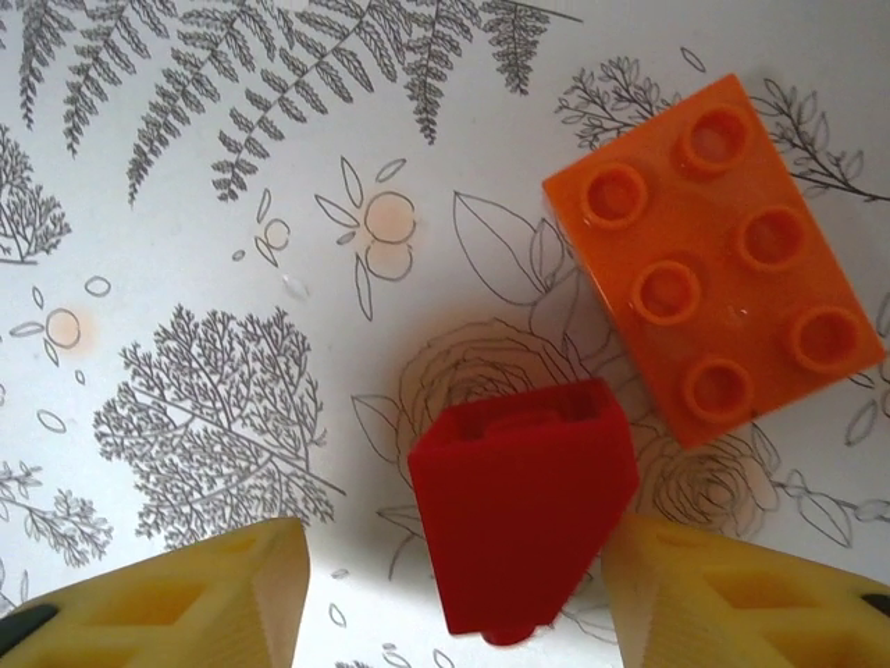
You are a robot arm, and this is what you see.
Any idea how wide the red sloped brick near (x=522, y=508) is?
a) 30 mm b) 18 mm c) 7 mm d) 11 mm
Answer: a)
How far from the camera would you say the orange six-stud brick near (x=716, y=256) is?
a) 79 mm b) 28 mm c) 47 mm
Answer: a)
